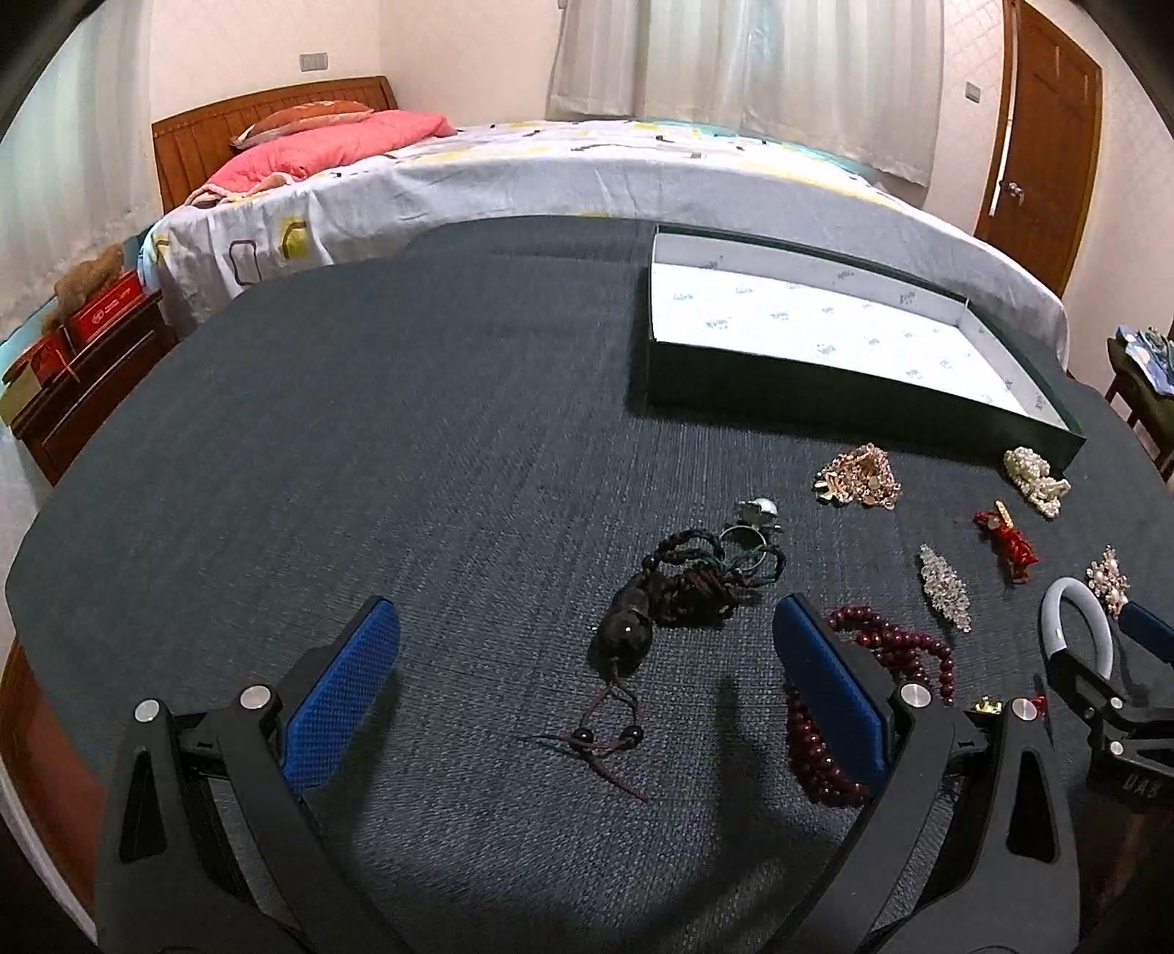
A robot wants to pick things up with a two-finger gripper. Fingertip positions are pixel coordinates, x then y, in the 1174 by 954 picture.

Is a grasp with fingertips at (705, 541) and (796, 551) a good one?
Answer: No

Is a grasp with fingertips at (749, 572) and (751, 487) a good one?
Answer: Yes

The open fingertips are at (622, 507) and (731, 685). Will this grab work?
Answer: Yes

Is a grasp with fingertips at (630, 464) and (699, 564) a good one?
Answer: No

